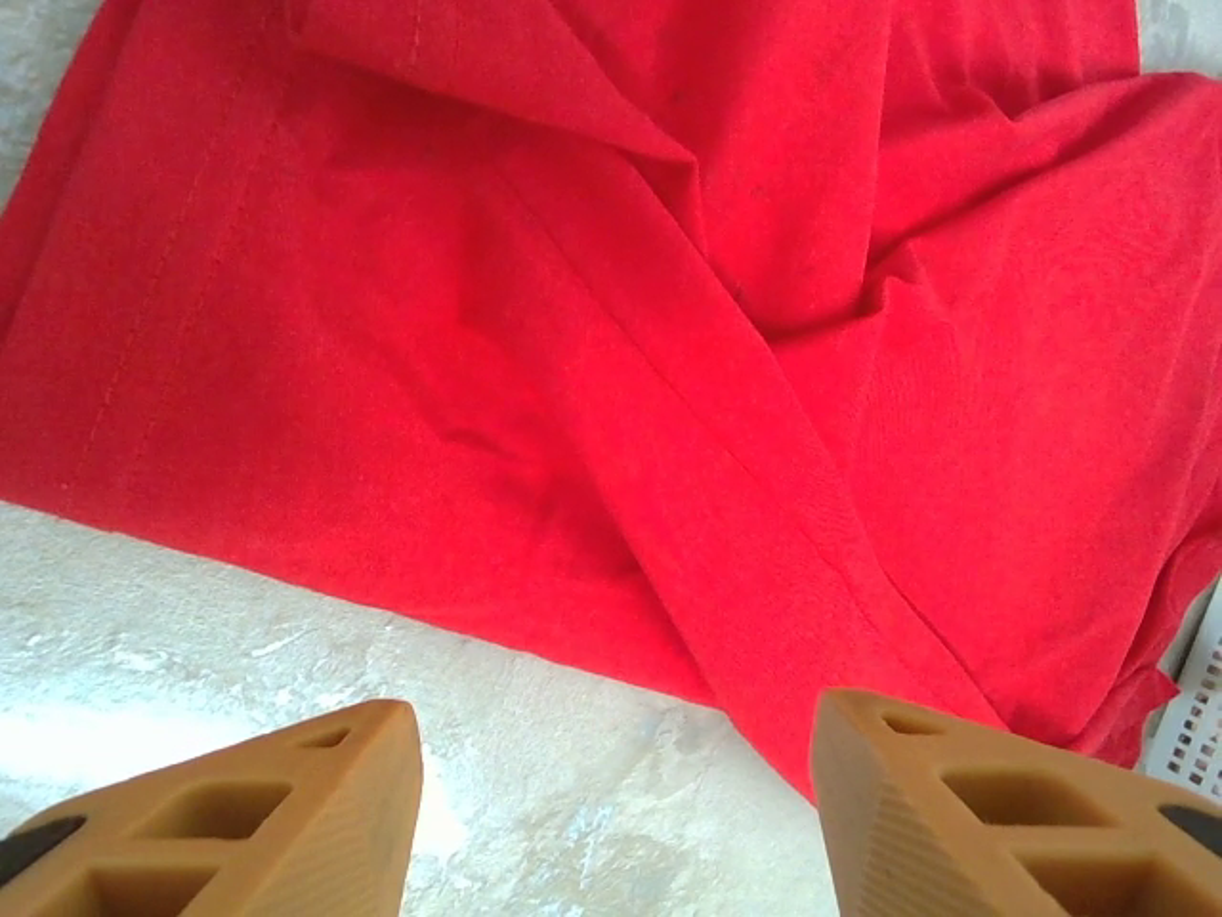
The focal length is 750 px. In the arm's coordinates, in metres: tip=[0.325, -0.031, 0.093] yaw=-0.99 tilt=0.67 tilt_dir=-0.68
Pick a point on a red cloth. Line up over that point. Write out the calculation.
Red cloth: at (739, 354)
Spot straight below the gripper: (406, 559)
Gap right in the image ≈ 0.070 m
Gap up in the image ≈ 0.037 m
Image right, in the arm's axes = (cos(yaw), sin(yaw)) = (cos(-0.99), sin(-0.99)) = (0.549, -0.836)
Image up, in the arm's axes = (-sin(yaw), cos(yaw)) = (0.836, 0.549)
Move = gap right × image right + gap up × image up = 0.070 × (0.549, -0.836) + 0.037 × (0.836, 0.549) = (0.069, -0.038) m
New position = tip + move = (0.325, -0.031) + (0.069, -0.038) = (0.394, -0.069) m
Length of the move = √(0.069² + (-0.038)²) = 0.079 m
Lined up before the move (within 0.02 m)? 0.079 ≥ 0.02, so no
